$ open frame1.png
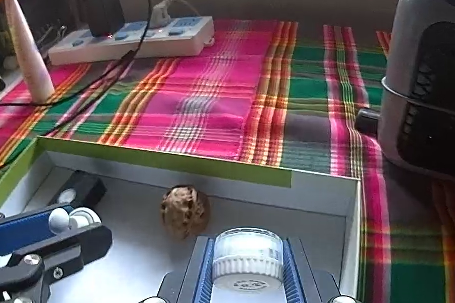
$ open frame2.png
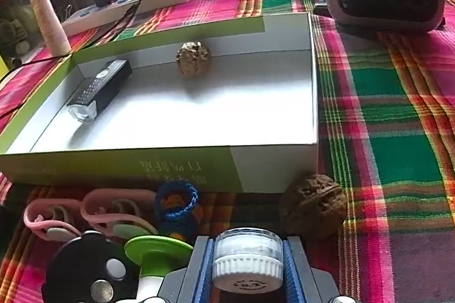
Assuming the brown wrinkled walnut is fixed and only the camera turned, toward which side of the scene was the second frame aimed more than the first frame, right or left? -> left
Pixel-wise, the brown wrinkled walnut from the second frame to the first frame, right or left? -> left
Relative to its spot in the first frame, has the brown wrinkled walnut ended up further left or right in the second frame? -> right
